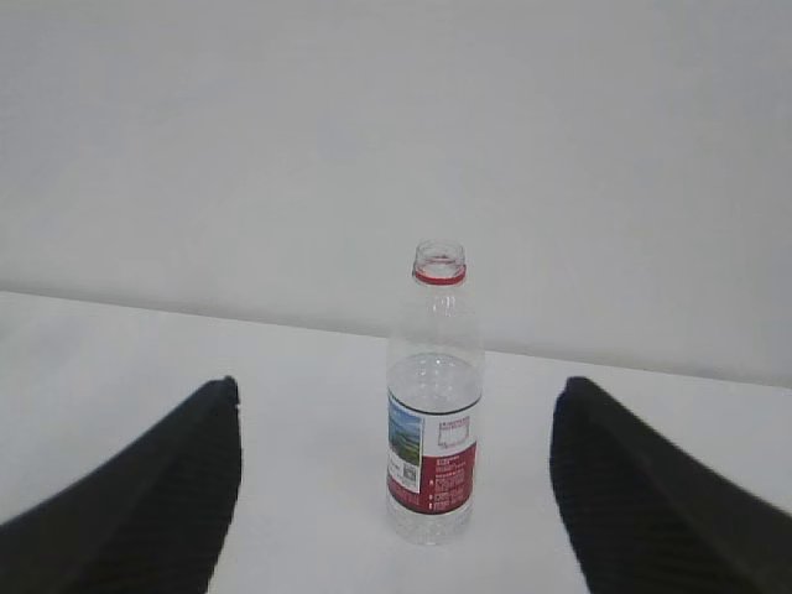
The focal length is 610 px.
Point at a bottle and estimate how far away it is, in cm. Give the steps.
Location: (436, 353)
Edges: (388, 390), (481, 394)
Span in the image = √((481 − 388)² + (394 − 390)²) = 93 px
True span ≈ 5.7 cm
Distance = focal length × true span / span in the image = 610 × 5.7 / 93 = 37.4 cm
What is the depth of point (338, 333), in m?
0.653
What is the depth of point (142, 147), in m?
0.624
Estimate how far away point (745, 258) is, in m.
0.541
